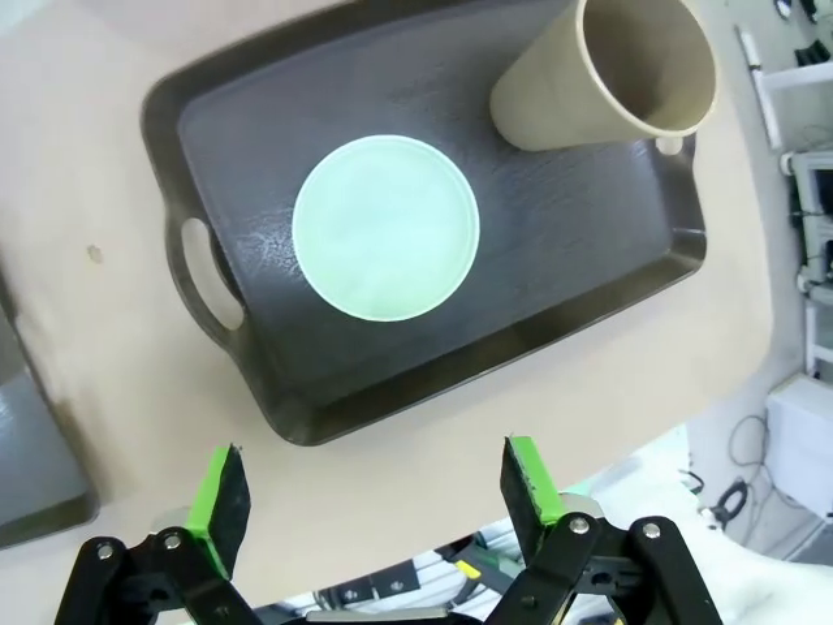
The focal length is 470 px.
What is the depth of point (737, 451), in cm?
162.5
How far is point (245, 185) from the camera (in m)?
0.311
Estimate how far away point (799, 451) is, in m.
1.466
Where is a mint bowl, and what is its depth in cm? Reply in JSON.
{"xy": [387, 228], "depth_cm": 28.8}
